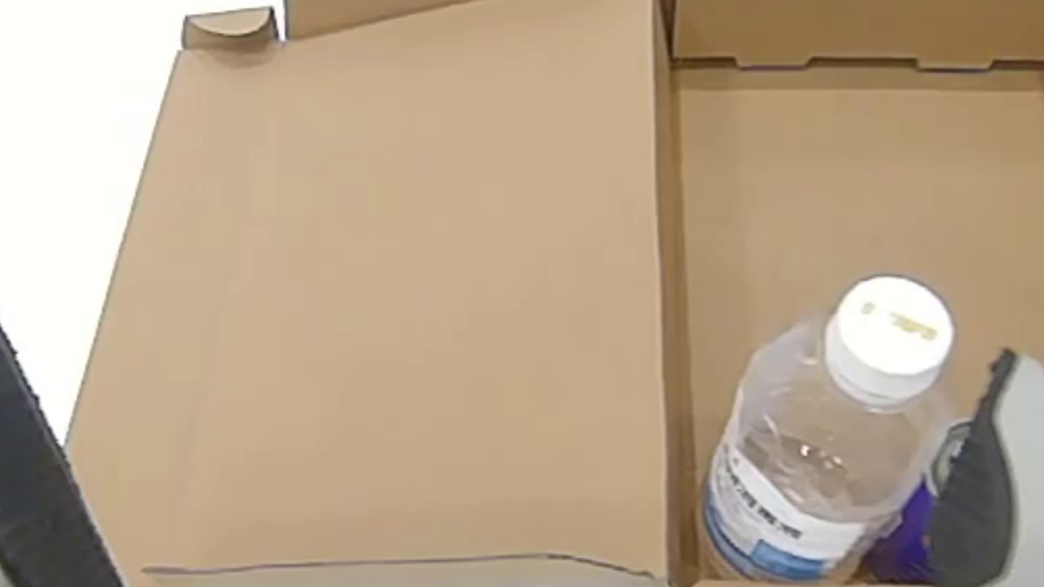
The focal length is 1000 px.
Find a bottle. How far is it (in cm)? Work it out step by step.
Location: (837, 417)
Opposite edges: (743, 381), (916, 482)
Apparent size = sqrt((916 - 743)^2 + (482 - 381)^2) = 200 px
Physical size ≈ 6.0 cm
Distance from the camera = focal length * physical size / apparent size = 1000 * 6.0 / 200 = 30.0 cm
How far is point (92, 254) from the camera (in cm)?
50.7
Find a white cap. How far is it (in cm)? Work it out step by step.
Location: (893, 334)
Opposite edges: (856, 399), (920, 284)
Apparent size = sqrt((920 - 856)^2 + (399 - 284)^2) = 132 px
Physical size ≈ 3.5 cm
Distance from the camera = focal length * physical size / apparent size = 1000 * 3.5 / 132 = 26.5 cm
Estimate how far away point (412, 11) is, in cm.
52.7
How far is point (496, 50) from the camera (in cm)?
49.5
